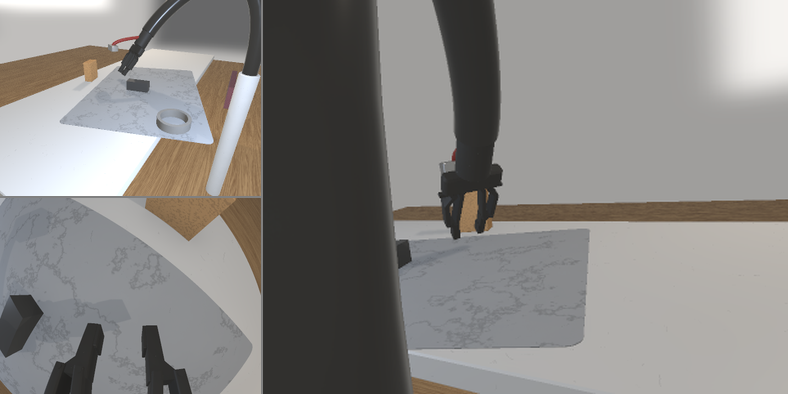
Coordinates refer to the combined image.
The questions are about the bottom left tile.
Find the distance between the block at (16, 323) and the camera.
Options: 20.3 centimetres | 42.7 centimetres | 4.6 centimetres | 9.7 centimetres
9.7 centimetres
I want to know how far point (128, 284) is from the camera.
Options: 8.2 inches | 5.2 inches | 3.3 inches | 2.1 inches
5.2 inches
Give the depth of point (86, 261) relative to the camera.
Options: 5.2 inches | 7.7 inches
5.2 inches
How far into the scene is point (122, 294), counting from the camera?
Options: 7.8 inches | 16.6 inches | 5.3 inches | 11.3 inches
5.3 inches
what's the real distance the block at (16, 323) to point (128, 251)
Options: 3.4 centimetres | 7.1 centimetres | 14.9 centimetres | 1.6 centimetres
14.9 centimetres
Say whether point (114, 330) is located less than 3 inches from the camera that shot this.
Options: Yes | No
No
